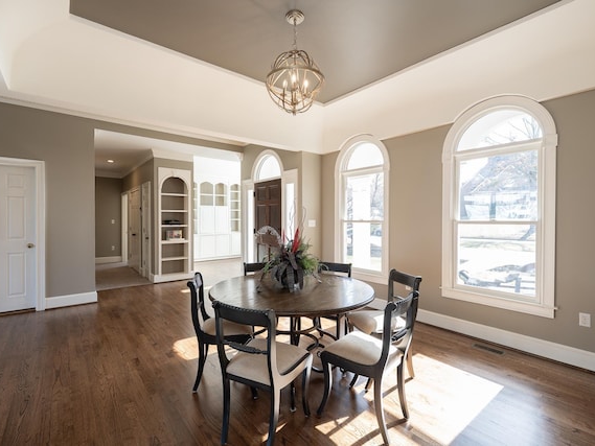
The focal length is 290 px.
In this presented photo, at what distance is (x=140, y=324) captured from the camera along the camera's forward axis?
3.62 m

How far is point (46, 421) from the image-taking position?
1860mm

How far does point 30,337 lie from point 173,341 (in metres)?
1.59

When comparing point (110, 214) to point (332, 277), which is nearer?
point (332, 277)

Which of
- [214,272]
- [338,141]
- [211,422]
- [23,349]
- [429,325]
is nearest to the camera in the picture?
[211,422]

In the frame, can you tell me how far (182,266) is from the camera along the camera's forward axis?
6.48m

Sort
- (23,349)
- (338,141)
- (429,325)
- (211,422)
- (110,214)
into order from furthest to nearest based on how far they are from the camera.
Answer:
1. (110,214)
2. (338,141)
3. (429,325)
4. (23,349)
5. (211,422)

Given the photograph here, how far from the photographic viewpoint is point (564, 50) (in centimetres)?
267

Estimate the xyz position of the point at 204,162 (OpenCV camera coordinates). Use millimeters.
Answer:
(-2841, -1843, 8716)

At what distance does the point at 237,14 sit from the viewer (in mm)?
2432

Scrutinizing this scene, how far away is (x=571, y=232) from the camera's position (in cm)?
278

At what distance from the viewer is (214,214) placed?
30.2ft

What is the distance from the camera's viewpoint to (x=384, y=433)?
5.68ft

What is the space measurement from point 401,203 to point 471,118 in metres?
1.25

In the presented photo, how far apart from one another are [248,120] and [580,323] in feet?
13.8

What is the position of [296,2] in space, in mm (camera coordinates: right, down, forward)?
(-12, -1735, 2282)

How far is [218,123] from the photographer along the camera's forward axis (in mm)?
3742

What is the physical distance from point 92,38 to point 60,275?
3349 mm

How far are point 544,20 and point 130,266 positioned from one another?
9.13 meters

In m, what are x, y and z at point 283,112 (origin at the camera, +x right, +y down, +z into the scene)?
(-0.21, -1.65, 4.32)

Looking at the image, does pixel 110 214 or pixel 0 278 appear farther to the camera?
pixel 110 214

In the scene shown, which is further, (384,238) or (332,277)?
(384,238)

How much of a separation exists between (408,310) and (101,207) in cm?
963
